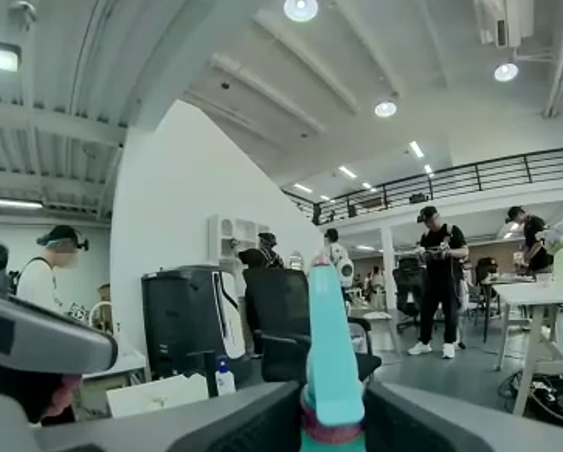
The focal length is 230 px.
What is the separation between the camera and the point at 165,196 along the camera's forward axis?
115.54 inches

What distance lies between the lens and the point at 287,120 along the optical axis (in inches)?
271.54

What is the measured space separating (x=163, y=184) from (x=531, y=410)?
3980 millimetres

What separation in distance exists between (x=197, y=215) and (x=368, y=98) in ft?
17.77

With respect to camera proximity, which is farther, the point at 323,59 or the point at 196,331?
the point at 323,59

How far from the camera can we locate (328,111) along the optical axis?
6572mm

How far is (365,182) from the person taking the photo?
7.10m

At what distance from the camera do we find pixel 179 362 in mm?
1589

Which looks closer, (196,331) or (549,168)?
(196,331)

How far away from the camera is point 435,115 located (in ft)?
16.62

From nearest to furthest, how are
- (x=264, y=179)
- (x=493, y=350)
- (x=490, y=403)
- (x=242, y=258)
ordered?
(x=490, y=403), (x=493, y=350), (x=242, y=258), (x=264, y=179)

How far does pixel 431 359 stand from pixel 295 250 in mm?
3180

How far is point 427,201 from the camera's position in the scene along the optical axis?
514.7cm

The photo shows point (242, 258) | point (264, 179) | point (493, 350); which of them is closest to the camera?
point (493, 350)

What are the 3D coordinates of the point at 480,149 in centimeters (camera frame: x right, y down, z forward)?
(454.2, -208.0, 434.2)

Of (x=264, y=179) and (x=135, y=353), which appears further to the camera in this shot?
(x=264, y=179)

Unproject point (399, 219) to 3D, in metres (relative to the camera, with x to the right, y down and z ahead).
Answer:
(2.938, -0.240, 5.460)

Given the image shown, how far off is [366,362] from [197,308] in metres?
1.30

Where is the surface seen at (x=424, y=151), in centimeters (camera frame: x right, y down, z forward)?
(375.0, -220.5, 564.6)

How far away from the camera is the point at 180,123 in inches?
131.30

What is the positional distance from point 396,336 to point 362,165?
541.4cm

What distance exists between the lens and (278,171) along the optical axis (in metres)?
8.20

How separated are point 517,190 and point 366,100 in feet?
14.56
